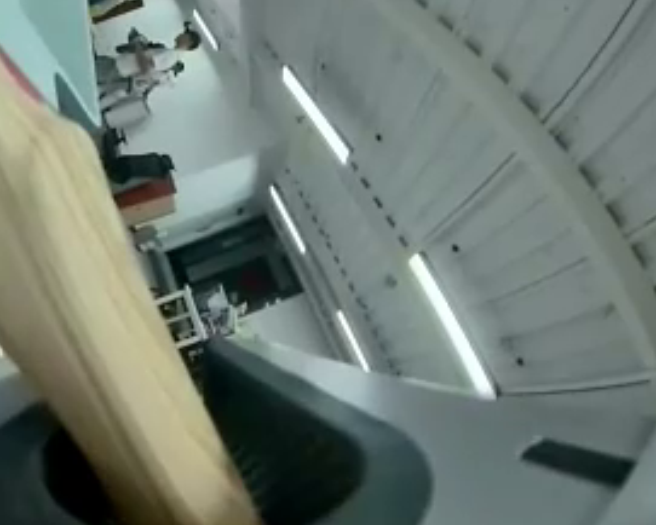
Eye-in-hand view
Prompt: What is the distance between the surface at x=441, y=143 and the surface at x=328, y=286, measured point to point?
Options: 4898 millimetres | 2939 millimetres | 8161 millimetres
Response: 2939 millimetres

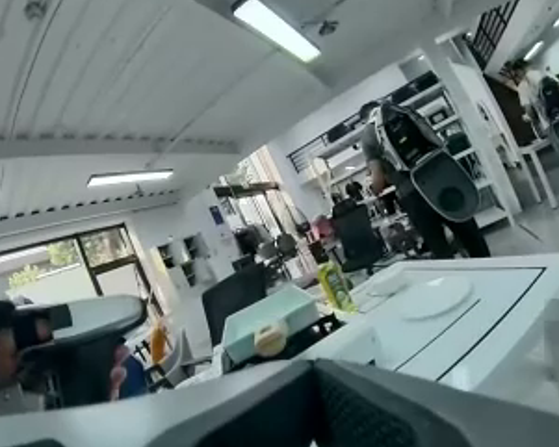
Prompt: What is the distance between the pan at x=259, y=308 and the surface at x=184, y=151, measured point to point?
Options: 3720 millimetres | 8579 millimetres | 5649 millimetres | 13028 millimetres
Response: 3720 millimetres

